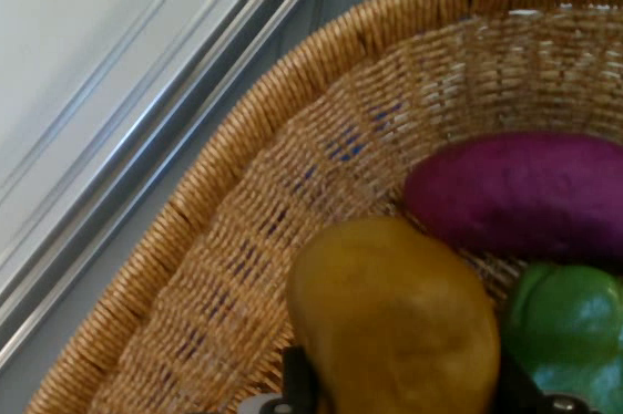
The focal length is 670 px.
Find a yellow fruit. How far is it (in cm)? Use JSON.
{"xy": [397, 343], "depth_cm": 15.7}
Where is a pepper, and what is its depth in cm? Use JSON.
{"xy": [570, 339], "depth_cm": 21.7}
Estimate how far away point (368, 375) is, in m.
0.159
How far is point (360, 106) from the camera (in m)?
0.279
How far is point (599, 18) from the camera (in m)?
0.254
